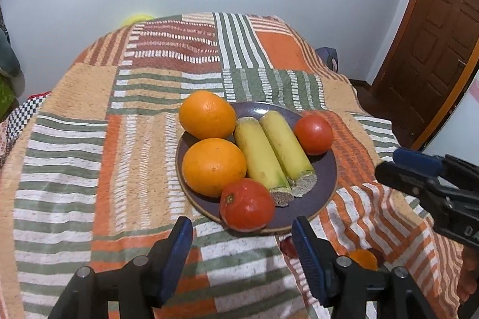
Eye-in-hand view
(1) Hey, how wide's the red tomato @ 247,205 (cm)? Answer in JSON.
Solution: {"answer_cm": 4.5}
(2) What does the small orange @ 206,115 measure across (cm)? Answer in JSON.
Solution: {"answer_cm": 6.4}
(3) the red tomato @ 247,205 or the small orange @ 206,115 nearer to camera
Answer in JSON.
Solution: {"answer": "red tomato"}
